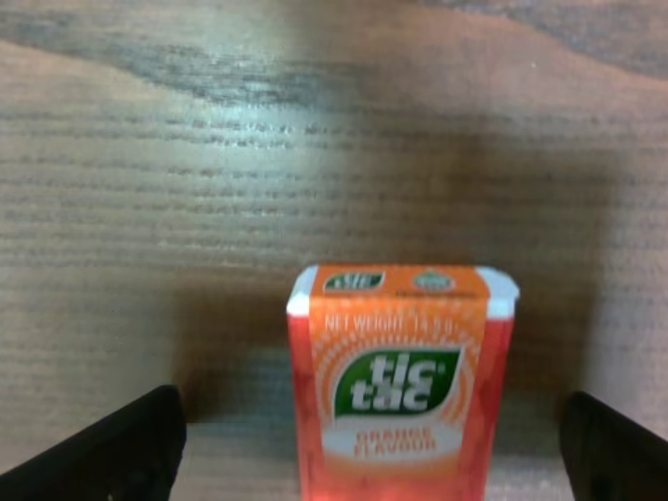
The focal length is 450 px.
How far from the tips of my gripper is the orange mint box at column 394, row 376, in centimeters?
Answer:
2.4 cm
